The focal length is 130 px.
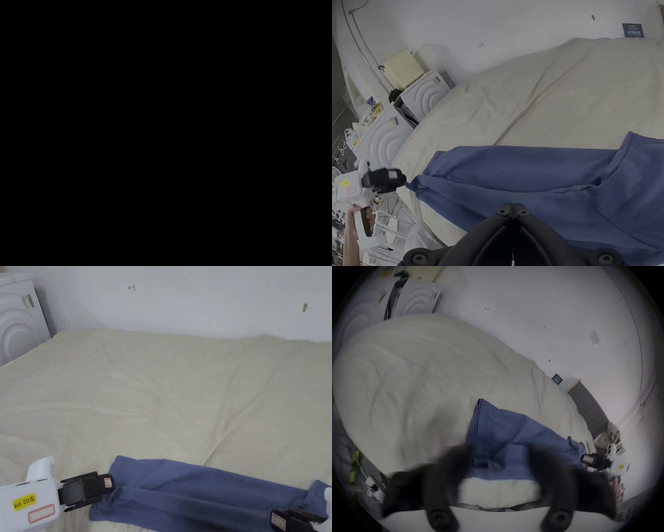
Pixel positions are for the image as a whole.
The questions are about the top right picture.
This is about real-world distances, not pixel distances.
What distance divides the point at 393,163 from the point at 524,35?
4.498 ft

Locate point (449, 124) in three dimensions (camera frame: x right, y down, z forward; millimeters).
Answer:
(-210, -37, 564)

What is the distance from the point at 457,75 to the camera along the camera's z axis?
59.26 inches

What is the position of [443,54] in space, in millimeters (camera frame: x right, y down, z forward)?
(-642, -911, 1342)

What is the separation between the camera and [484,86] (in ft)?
2.36

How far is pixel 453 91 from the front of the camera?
1.15m

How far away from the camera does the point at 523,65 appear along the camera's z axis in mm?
684

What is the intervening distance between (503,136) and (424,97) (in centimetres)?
126.7

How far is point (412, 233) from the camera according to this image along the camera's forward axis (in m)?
0.26

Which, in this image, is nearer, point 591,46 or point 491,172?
point 491,172

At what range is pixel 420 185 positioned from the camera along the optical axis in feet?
0.99

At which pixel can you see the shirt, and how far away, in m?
(530, 185), 0.177 m

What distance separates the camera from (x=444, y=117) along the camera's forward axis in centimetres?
69.1

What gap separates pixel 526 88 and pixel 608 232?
43.4 centimetres

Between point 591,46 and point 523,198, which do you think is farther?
point 591,46

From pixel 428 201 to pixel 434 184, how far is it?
57 millimetres

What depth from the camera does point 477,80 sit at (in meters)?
0.97
